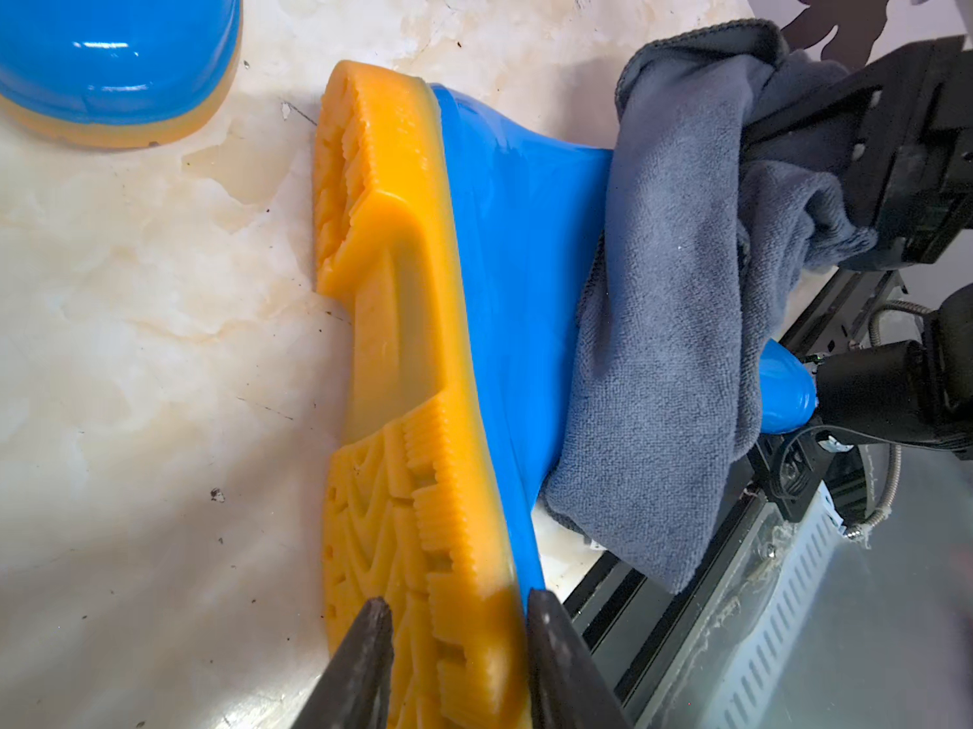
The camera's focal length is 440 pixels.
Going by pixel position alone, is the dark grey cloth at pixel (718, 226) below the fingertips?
No.
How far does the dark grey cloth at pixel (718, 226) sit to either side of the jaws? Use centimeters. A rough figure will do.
Right by 11 cm.
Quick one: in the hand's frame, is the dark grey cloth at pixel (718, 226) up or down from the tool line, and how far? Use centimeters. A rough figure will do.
Up by 6 cm.
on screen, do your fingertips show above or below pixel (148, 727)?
Above.
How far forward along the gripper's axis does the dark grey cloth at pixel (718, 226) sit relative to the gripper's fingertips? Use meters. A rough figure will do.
Approx. 0.12 m.
